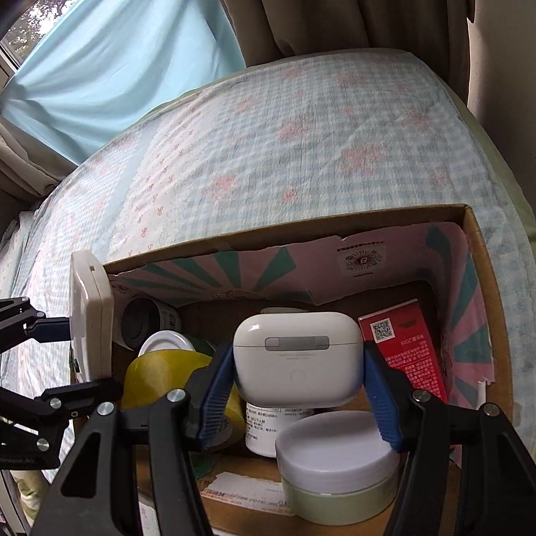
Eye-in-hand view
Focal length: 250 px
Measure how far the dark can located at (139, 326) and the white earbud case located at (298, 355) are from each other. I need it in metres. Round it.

Roughly 0.18m.

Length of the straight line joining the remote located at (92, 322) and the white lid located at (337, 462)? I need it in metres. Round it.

Just about 0.13m.

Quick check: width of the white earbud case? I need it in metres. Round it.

Around 0.05m across.

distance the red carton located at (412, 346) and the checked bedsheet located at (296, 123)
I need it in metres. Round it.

About 0.31m apart.

